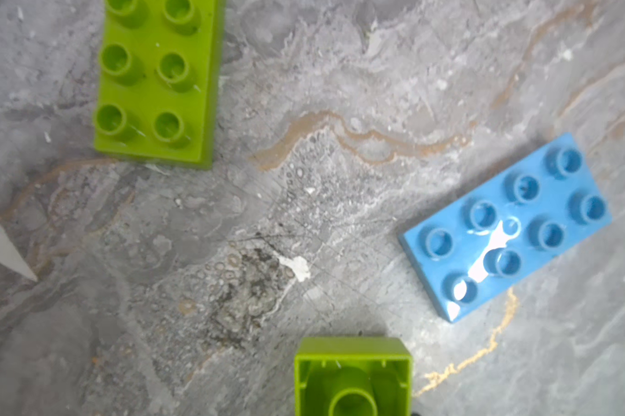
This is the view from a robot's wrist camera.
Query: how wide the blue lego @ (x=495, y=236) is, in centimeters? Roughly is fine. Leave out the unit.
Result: 3
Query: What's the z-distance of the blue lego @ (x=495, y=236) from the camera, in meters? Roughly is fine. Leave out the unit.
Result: 0.10
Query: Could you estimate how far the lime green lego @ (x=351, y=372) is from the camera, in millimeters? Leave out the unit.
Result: 86
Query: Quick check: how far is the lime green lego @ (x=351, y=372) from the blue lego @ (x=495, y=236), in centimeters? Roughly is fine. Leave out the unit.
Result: 6
